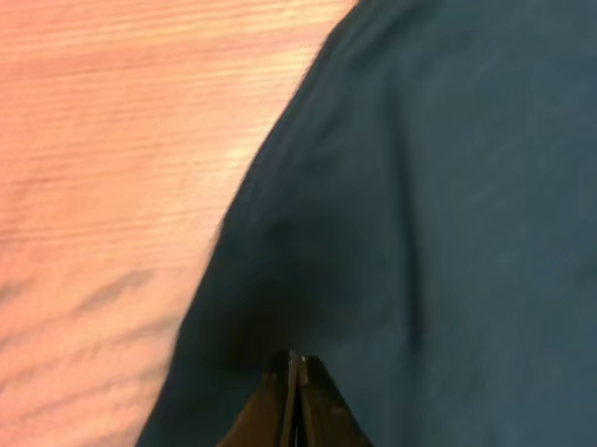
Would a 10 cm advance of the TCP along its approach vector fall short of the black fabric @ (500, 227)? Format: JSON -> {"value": false}
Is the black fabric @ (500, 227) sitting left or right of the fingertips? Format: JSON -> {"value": "right"}
